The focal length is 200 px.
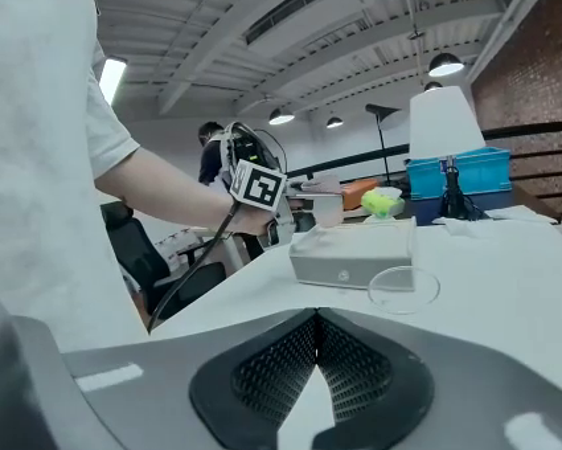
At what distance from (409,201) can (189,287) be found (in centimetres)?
140.6

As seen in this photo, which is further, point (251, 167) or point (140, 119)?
point (140, 119)

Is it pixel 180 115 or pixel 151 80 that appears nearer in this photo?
pixel 151 80

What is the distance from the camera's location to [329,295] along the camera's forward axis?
36.1 centimetres

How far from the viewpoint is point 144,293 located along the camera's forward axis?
1141 millimetres

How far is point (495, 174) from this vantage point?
457 millimetres

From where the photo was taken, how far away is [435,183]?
619 mm

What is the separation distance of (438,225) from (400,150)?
1320 mm

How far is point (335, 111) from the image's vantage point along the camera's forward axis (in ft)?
17.071

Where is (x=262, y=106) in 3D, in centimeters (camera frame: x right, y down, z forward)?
(-60.1, -326.8, 507.8)

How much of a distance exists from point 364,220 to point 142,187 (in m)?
0.668

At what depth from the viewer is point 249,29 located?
1.989 m

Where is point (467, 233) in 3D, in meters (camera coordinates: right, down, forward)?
(0.425, 0.028, 0.343)

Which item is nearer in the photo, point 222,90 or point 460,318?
point 460,318

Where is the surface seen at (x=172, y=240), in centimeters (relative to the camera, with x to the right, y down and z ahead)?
(-197.7, 29.1, 353.0)

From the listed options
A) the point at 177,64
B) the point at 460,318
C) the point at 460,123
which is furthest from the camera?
the point at 177,64

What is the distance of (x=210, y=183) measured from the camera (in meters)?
1.370

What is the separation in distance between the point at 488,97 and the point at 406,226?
18.806 ft

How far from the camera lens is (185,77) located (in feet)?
8.124

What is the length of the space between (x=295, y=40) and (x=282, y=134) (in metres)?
3.116

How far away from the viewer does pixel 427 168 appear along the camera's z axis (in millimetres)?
624

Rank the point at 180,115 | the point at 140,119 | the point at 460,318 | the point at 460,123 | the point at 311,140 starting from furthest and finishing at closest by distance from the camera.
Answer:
the point at 311,140, the point at 180,115, the point at 140,119, the point at 460,123, the point at 460,318

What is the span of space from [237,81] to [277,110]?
1.083 meters
